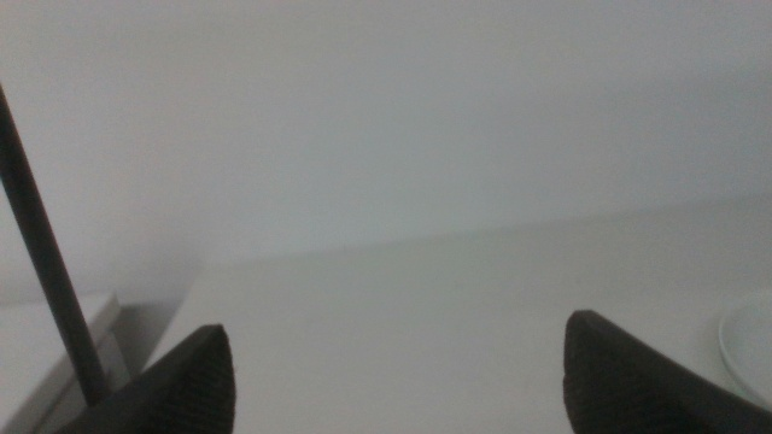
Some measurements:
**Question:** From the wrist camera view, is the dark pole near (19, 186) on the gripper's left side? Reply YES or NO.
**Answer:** YES

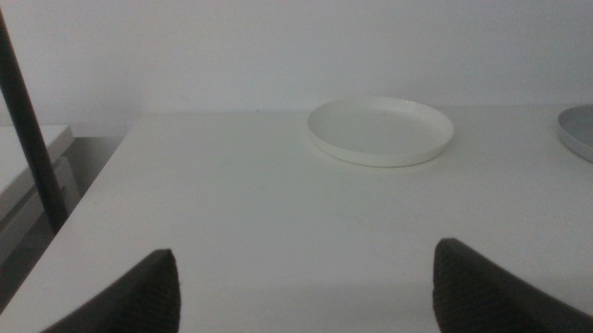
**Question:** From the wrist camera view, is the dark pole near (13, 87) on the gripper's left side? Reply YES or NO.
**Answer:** YES

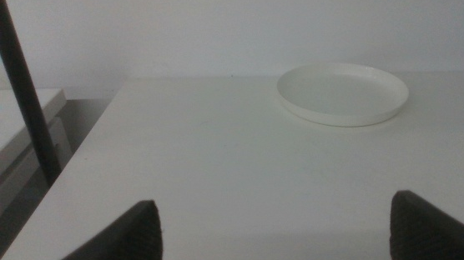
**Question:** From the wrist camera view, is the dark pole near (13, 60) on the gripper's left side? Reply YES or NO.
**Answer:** YES

